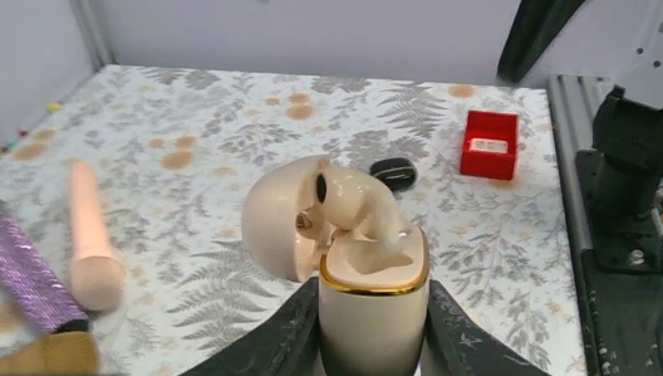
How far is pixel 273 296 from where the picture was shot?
512 millimetres

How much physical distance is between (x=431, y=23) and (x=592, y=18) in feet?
0.755

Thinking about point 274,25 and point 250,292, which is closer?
point 250,292

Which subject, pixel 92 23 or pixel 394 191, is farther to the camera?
pixel 92 23

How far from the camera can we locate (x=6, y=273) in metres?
0.515

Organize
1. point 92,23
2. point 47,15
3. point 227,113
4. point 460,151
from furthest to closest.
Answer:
point 92,23 > point 47,15 > point 227,113 > point 460,151

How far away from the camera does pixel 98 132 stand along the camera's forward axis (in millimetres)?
771

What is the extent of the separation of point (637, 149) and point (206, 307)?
0.427m

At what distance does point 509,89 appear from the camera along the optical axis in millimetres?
792

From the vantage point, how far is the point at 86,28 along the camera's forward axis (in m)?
0.916

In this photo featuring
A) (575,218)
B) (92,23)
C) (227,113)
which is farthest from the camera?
(92,23)

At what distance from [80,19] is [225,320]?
638mm

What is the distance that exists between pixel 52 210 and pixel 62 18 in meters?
0.380

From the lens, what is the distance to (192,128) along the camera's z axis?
76.0 cm

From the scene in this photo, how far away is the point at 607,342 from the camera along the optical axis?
1.427 ft

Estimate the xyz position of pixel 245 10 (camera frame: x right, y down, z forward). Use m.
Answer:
(-0.129, -0.270, 0.860)

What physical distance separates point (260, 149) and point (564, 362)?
1.467 feet

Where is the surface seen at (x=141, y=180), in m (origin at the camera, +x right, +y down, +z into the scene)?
(-0.228, -0.008, 0.676)

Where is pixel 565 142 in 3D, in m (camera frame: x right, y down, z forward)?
(0.301, -0.058, 0.673)

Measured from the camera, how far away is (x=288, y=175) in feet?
0.369

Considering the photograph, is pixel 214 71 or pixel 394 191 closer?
pixel 394 191

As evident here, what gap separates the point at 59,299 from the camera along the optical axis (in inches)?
19.12

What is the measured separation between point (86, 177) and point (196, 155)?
0.431ft
